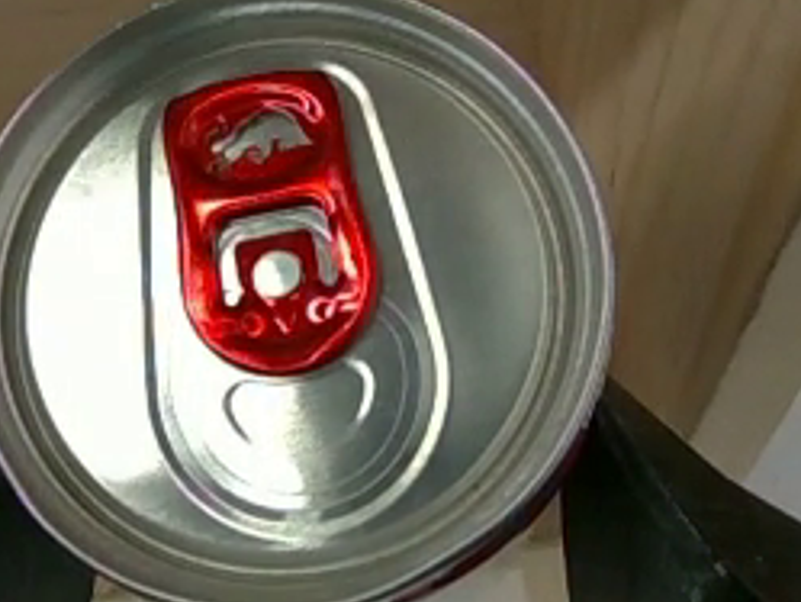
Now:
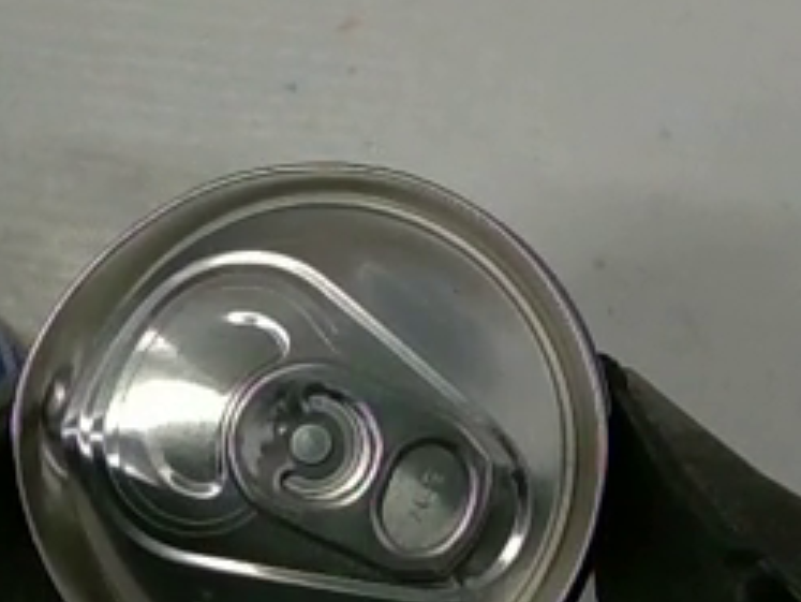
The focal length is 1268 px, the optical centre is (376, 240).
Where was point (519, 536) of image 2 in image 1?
moved
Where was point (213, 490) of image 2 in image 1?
moved
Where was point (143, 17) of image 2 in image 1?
out of view
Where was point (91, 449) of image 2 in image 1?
moved
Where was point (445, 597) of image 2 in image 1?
moved
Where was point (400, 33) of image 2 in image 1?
out of view
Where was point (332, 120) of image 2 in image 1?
out of view
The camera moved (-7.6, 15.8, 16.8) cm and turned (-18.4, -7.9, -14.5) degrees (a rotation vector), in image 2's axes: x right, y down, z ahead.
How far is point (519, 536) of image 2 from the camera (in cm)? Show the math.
In image 1: it moved, so can't triangulate
Depth: about 11.4 cm
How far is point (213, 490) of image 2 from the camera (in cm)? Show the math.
In image 1: it moved, so can't triangulate
Depth: about 11.6 cm
